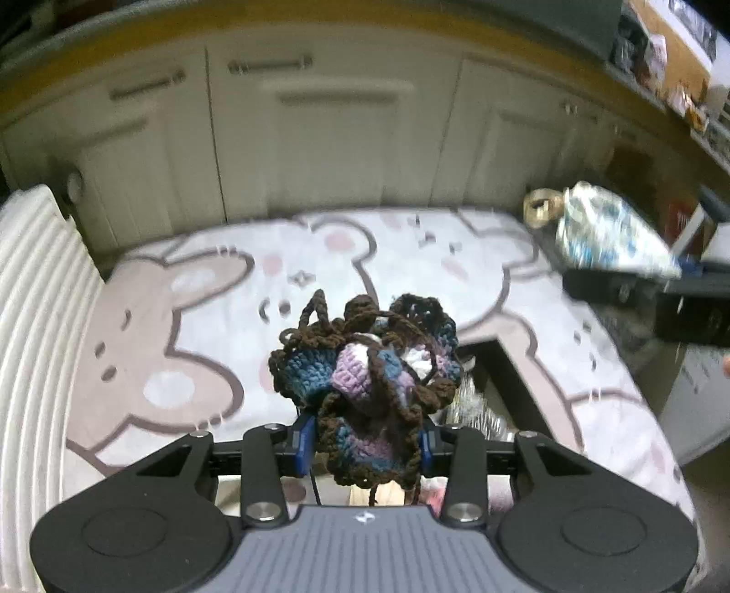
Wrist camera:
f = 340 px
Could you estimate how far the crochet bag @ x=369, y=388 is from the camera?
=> 12.2 cm.
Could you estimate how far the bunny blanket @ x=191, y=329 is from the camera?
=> 36.0 cm.
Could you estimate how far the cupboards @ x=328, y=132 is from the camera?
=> 41.4 cm.
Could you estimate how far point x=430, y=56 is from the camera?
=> 34.0 cm.
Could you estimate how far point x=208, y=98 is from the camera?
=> 32.4 cm.
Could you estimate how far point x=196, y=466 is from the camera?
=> 7.6 cm.
